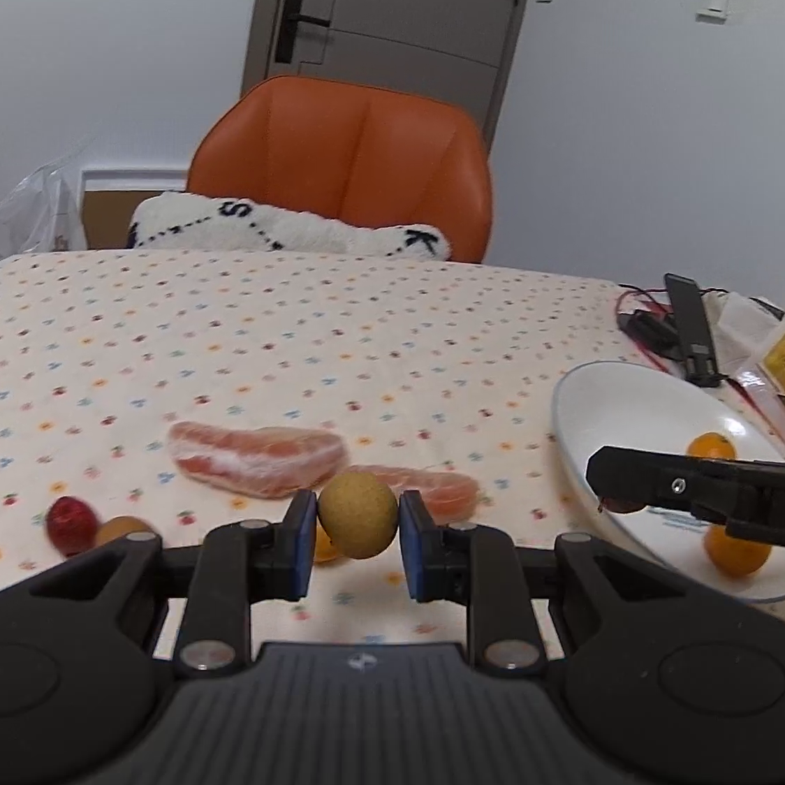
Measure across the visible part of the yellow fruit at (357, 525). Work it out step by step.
Actual span ≈ 2.5 cm
Opposite edges: (357, 473), (357, 558)
Span in the image = 558 - 473 = 85 px
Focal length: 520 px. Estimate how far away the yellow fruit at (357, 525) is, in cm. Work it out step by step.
Distance from the camera = focal length × actual span / span in the image = 520 × 2.5 / 85 = 15.3 cm
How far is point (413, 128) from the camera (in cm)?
74.7
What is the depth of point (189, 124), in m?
1.41
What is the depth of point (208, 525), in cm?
21.8
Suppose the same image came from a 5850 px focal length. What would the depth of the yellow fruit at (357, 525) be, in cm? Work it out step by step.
Distance from the camera = focal length × actual span / span in the image = 5850 × 2.5 / 85 = 172.1 cm
